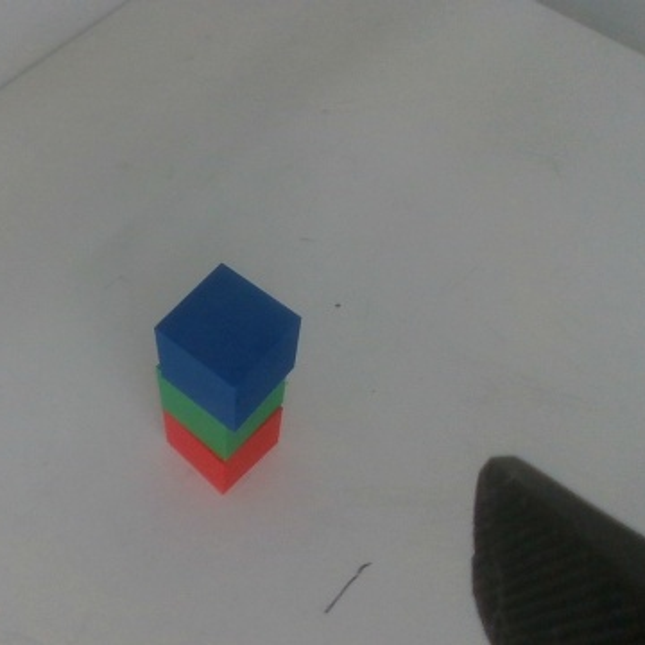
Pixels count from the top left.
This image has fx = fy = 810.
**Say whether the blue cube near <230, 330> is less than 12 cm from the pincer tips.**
no

